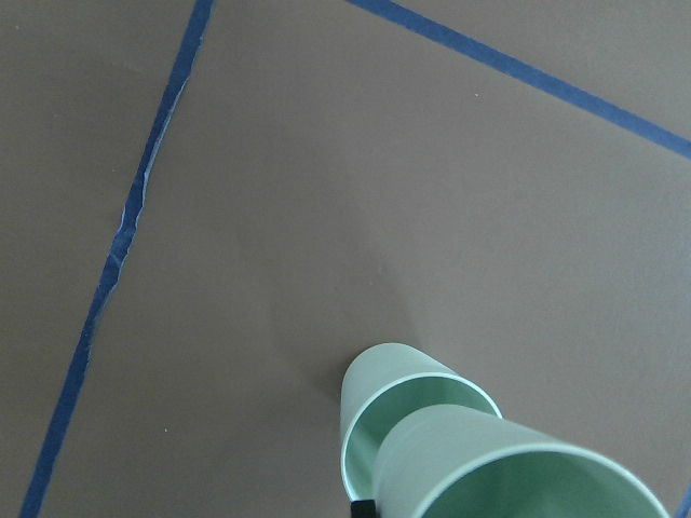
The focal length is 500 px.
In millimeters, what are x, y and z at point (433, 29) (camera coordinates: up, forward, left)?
(129, 279, -49)

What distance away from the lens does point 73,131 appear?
0.865ft

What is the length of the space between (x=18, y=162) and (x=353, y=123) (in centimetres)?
17.9

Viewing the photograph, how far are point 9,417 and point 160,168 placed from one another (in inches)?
6.38

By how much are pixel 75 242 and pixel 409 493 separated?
22.0 centimetres

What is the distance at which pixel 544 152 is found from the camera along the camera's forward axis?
0.296 meters

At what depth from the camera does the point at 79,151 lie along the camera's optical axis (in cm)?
26.5

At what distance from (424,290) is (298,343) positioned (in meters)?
0.081

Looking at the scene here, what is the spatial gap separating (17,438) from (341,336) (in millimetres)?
190

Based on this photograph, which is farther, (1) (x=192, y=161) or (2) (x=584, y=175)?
(2) (x=584, y=175)

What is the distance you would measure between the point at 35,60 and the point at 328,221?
0.569ft

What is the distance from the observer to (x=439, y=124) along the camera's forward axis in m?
0.286

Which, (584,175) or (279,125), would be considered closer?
(279,125)

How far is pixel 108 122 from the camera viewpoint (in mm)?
265

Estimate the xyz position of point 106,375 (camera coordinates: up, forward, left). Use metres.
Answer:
(-0.064, 0.281, 0.134)

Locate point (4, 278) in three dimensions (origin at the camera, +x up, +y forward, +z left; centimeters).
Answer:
(-1.0, 26.9, 18.3)

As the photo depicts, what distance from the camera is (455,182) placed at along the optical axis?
0.291 metres

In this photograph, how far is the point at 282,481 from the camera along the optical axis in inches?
11.85

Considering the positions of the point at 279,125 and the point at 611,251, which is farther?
the point at 611,251

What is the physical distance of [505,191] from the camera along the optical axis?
0.970 ft

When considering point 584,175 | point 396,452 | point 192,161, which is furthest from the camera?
point 584,175

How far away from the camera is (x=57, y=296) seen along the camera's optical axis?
0.895 feet

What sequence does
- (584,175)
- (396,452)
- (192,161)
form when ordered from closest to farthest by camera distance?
(396,452)
(192,161)
(584,175)
